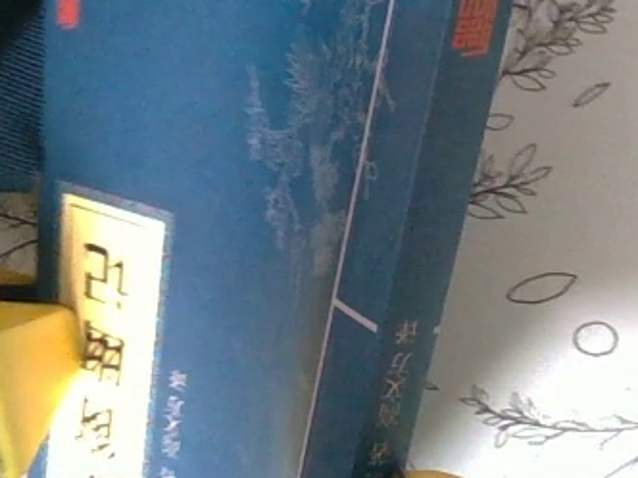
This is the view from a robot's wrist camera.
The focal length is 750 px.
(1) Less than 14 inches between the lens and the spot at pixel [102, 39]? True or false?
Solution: True
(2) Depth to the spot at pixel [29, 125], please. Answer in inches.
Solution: Approximately 6.3 inches
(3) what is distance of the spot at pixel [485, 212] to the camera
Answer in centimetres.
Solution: Approximately 12.5 centimetres
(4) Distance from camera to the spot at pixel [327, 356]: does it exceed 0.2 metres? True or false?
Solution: False
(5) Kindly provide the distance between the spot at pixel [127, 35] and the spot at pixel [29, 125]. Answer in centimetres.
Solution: Approximately 3.7 centimetres
